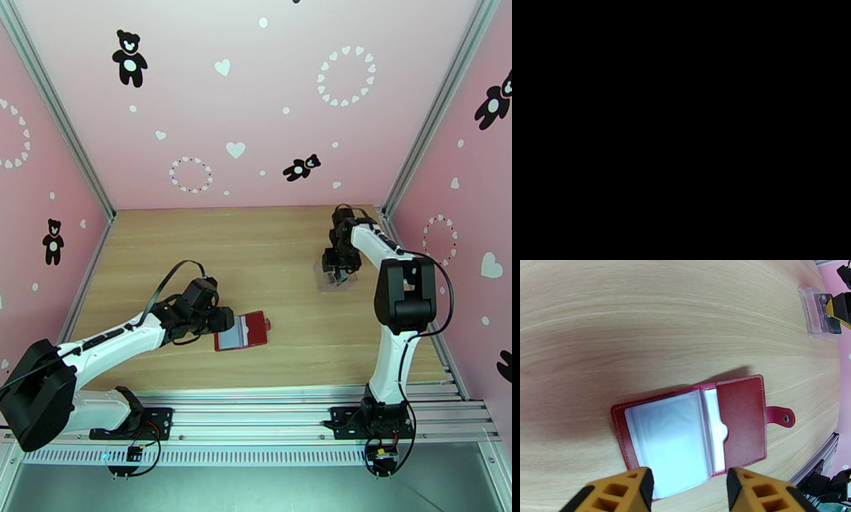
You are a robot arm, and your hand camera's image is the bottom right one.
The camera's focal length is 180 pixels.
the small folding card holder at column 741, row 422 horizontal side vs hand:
Right.
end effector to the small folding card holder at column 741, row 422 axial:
84 millimetres.
